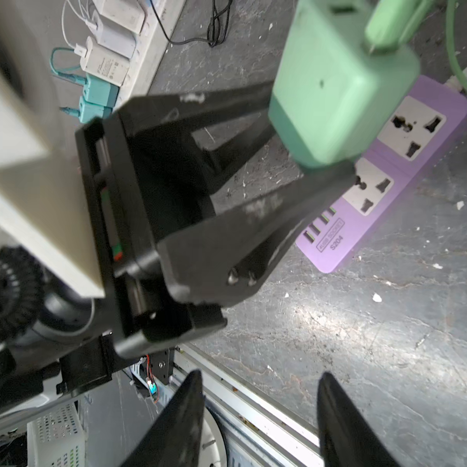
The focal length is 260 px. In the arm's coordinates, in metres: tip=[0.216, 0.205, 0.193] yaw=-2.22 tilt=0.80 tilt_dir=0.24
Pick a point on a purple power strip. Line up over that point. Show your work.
Purple power strip: pixel (327, 242)
Where the gripper would land: (383, 292)
Error right in the picture ≈ -0.040 m
Error up in the picture ≈ 0.043 m
Picture right, in the arm's axes = (cos(yaw), sin(yaw)) = (cos(-2.22), sin(-2.22)) = (-0.605, -0.797)
Picture up, in the arm's axes = (-sin(yaw), cos(yaw)) = (0.797, -0.605)
Move = error right * picture right + error up * picture up = -0.040 * (-0.605, -0.797) + 0.043 * (0.797, -0.605) = (0.058, 0.006) m
New position = tip + move = (0.216, 0.205) + (0.058, 0.006) = (0.274, 0.211) m
Distance to move = sqrt(0.058^2 + 0.006^2) = 0.058 m
Lined up already (within 0.02 m)? 0.058 >= 0.02, so no
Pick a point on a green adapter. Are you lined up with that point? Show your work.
Green adapter: pixel (348, 73)
Where the gripper would land: (383, 292)
Error right in the picture ≈ 0.034 m (as if seen from straight overhead; perspective puts the point's pixel left of the landing spot)
Error up in the picture ≈ 0.091 m
Picture right, in the arm's axes = (cos(yaw), sin(yaw)) = (cos(-2.22), sin(-2.22)) = (-0.605, -0.797)
Picture up, in the arm's axes = (-sin(yaw), cos(yaw)) = (0.797, -0.605)
Move = error right * picture right + error up * picture up = 0.034 * (-0.605, -0.797) + 0.091 * (0.797, -0.605) = (0.052, -0.082) m
New position = tip + move = (0.216, 0.205) + (0.052, -0.082) = (0.268, 0.123) m
Distance to move = sqrt(0.052^2 + (-0.082)^2) = 0.097 m
Lined up (within 0.02 m)? 0.097 >= 0.02, so no
